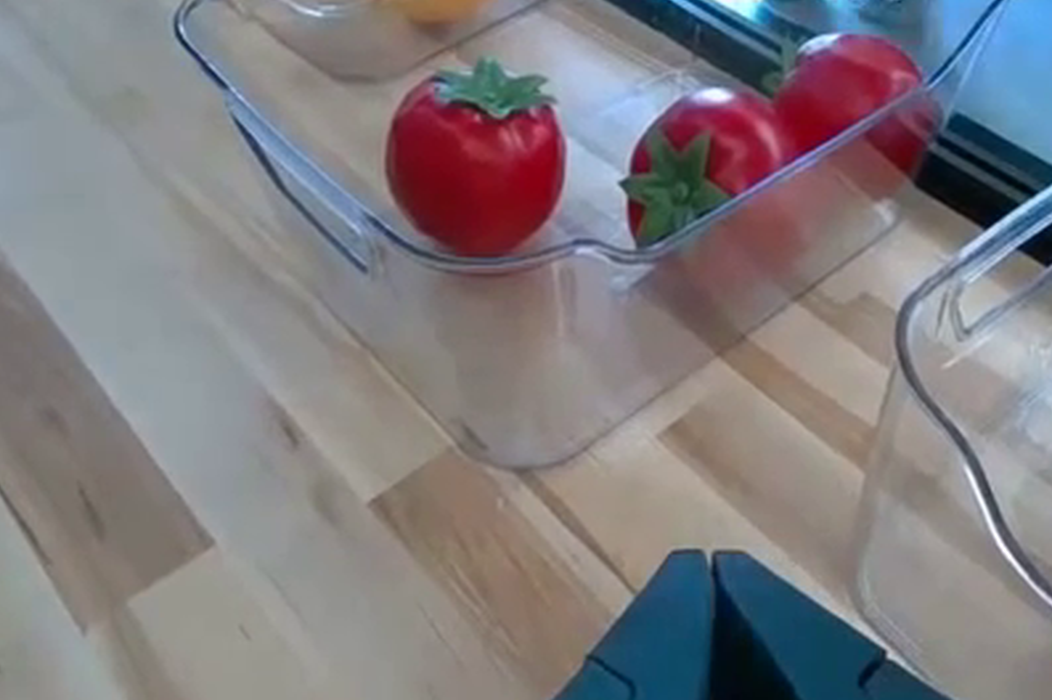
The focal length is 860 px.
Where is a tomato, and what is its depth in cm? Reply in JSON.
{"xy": [475, 155], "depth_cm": 30.4}
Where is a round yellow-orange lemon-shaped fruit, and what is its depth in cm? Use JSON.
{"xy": [441, 1], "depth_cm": 44.4}
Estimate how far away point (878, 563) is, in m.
0.281
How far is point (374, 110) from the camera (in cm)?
41.1
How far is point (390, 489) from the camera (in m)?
0.291
